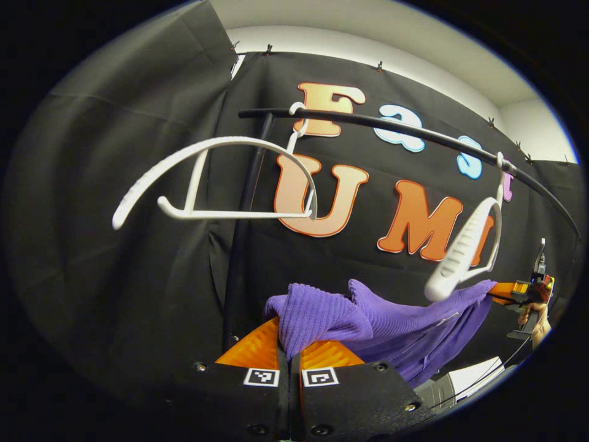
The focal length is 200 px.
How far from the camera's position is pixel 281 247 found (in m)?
0.752

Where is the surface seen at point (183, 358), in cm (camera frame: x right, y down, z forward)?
(-50.9, 71.3, 57.0)

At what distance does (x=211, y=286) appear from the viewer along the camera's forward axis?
29.48 inches

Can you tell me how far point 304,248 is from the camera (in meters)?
0.733

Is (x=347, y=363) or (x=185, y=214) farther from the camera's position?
(x=185, y=214)

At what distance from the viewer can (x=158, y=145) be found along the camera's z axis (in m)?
0.396

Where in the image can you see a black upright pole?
(254, 180)

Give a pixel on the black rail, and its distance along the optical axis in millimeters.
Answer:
(390, 126), 206 millimeters

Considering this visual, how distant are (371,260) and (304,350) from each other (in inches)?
26.84

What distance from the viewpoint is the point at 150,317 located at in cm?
45.9

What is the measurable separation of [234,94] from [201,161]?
783 mm

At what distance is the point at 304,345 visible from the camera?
0.088 meters

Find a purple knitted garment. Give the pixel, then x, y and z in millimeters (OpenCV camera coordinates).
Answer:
[390,325], at (74, 91, 117)

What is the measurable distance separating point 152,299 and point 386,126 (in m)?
0.781

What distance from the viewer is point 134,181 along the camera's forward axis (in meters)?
0.349

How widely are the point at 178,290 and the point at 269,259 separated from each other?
0.397 meters

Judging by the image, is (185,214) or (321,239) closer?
(185,214)

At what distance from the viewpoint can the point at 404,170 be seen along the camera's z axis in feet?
2.065

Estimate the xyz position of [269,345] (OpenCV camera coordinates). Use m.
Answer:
(-0.014, 0.079, 0.088)

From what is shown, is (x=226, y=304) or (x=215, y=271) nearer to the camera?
(x=226, y=304)
